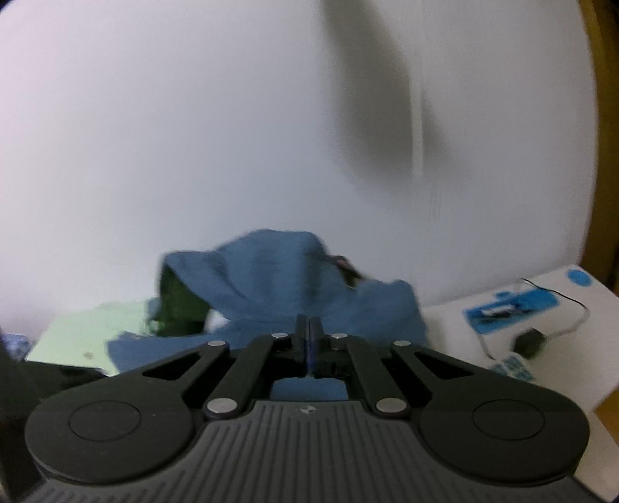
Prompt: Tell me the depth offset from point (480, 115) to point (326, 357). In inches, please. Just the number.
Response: -16.4

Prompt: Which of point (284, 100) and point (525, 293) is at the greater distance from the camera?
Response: point (525, 293)

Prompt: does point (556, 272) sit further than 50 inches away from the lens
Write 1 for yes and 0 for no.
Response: 0

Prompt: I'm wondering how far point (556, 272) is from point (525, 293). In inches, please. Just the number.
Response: 8.3

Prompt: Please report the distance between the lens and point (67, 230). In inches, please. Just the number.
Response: 19.9

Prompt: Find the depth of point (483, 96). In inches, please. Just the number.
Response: 19.2

